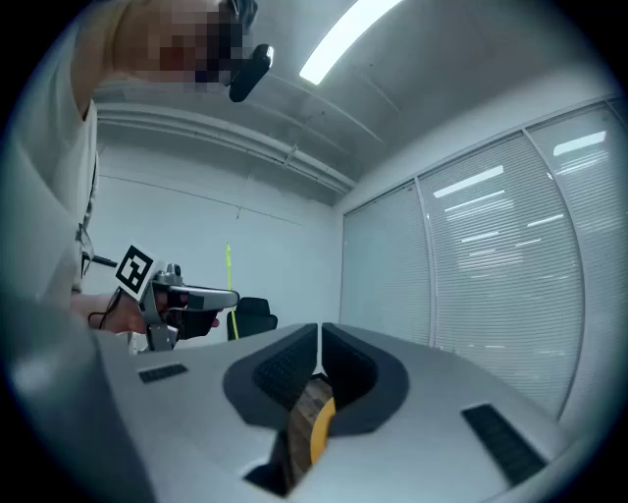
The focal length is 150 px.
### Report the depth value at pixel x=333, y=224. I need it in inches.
The camera is 88.5 inches from pixel x=333, y=224.

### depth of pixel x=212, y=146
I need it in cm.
Estimated at 155.8 centimetres.

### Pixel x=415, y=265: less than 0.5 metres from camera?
no

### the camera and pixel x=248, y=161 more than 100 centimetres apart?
yes

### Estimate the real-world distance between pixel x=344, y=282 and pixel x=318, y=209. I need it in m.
Best guess: 1.129 metres.

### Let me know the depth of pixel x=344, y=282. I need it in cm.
About 180.2 centimetres.

